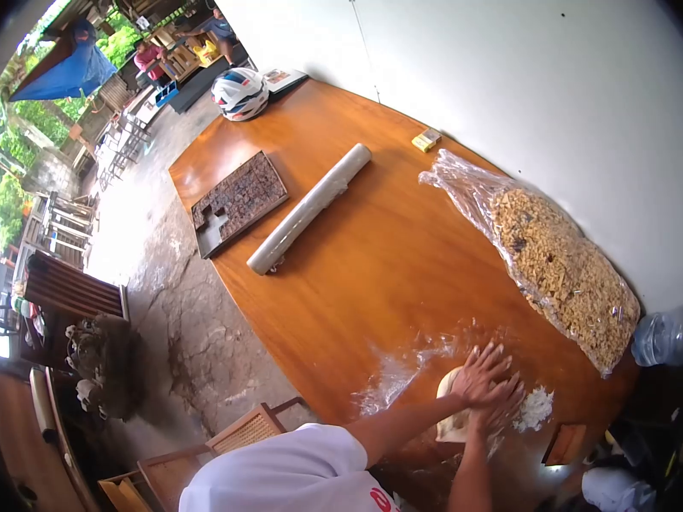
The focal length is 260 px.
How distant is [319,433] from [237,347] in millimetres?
1620

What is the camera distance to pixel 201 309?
187.0cm

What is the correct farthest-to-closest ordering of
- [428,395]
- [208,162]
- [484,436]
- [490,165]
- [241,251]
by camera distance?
[208,162]
[241,251]
[490,165]
[428,395]
[484,436]

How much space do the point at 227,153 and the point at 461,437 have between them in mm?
1414

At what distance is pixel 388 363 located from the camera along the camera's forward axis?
62.4 centimetres

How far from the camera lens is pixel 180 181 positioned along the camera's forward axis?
118.4cm

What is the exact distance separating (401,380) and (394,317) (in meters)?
0.17

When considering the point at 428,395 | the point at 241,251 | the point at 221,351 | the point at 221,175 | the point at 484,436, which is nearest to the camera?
the point at 484,436

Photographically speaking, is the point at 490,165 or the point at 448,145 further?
the point at 448,145

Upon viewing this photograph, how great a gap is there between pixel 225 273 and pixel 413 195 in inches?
27.13

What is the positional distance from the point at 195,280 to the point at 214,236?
4.275 feet

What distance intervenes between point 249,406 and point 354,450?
153.1cm

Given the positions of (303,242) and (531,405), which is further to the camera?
(303,242)

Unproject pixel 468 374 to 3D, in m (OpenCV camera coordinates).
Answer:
(0.294, 0.273, 0.511)

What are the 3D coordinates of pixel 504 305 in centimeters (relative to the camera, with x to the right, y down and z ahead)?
(42.9, 13.0, 58.6)

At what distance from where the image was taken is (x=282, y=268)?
31.51 inches

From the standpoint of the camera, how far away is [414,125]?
85.1 centimetres

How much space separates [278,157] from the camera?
1001 mm

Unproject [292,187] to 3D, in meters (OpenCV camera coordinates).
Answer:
(-0.176, -0.248, 0.918)

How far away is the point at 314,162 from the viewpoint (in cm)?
92.7

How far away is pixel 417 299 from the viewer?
0.66 meters

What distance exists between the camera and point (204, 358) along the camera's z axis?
1699mm

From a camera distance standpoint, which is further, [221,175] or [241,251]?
[221,175]
